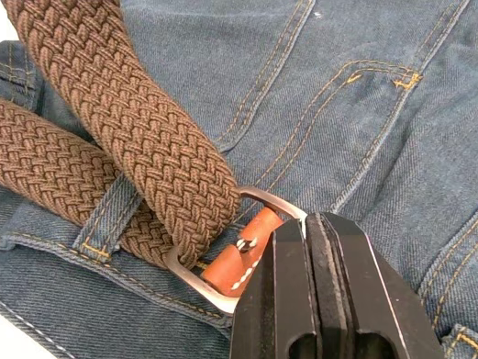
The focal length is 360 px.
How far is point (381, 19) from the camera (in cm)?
23.3
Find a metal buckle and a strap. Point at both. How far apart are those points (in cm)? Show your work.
Metal buckle: pixel (225, 303), depth ≈ 10.3 cm
Strap: pixel (78, 43), depth ≈ 10.6 cm
Offset in the image plane ≈ 8.9 cm
Depth offset = 10.6 - 10.3 = 0.3 cm
Total distance = √(offset in the image plane² + depth offset²) = √(8.9² + 0.3²) = 8.9 cm
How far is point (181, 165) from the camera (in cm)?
11.2
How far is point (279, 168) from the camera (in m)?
0.170
